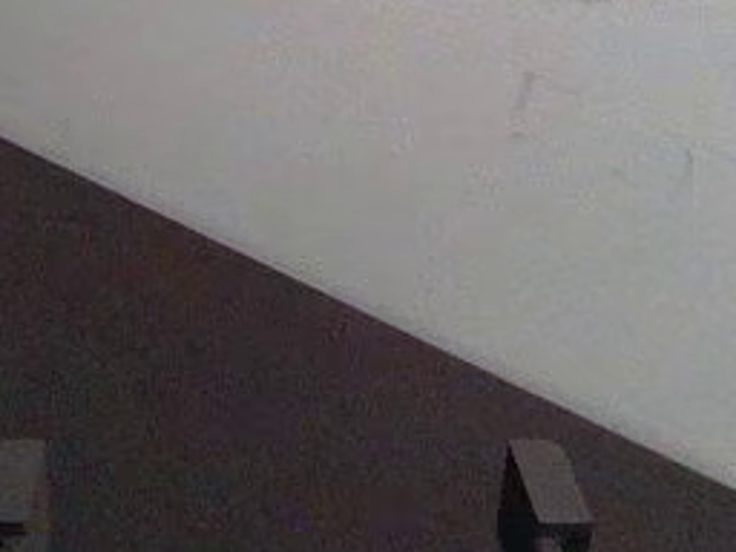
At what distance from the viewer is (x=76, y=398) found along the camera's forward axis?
353 mm

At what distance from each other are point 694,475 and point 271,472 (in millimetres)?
172

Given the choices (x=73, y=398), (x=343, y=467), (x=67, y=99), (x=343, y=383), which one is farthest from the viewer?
(x=67, y=99)

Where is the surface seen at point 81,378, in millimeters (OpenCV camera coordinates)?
(-91, 32, 360)

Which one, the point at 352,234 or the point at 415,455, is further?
the point at 352,234

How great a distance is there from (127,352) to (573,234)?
17.0 cm

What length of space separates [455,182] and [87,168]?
14.7cm

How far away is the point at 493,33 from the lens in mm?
401

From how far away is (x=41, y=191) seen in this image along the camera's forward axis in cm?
41.9

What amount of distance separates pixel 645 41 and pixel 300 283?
15.3 centimetres

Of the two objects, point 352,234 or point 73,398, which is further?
point 352,234

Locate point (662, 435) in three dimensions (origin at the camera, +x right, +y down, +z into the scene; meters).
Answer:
(0.112, 0.060, 0.467)

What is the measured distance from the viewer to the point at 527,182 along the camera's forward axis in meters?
0.43

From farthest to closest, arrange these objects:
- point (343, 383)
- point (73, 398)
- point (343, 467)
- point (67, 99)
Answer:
point (67, 99) → point (343, 383) → point (343, 467) → point (73, 398)

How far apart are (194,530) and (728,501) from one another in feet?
0.70

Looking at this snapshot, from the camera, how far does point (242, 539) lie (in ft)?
1.13

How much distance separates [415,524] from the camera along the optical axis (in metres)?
0.38

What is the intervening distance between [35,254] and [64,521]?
0.11 meters

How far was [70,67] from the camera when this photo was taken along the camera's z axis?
43.1 centimetres

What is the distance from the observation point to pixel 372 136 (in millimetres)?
426

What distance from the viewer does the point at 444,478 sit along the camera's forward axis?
39.6 centimetres

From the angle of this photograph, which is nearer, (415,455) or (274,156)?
(415,455)

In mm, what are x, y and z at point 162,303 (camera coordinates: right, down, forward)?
(-73, 9, 400)
